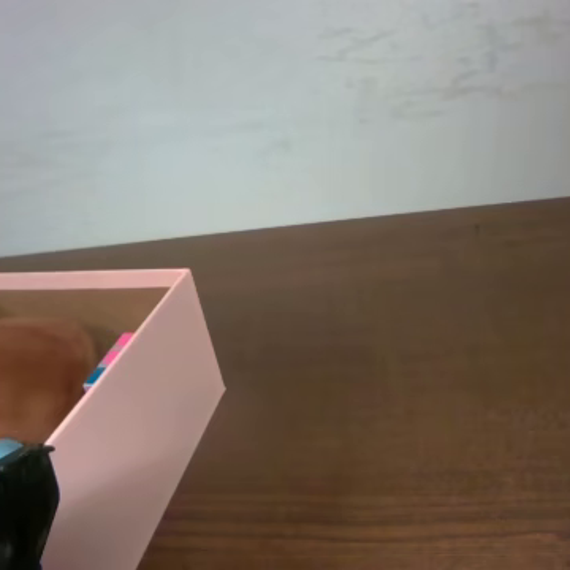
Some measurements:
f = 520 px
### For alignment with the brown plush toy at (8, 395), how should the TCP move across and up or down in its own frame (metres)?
Move the gripper 0.182 metres to the left and 0.121 metres down.

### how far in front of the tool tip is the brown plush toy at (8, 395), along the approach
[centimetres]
It's 18.3 centimetres.

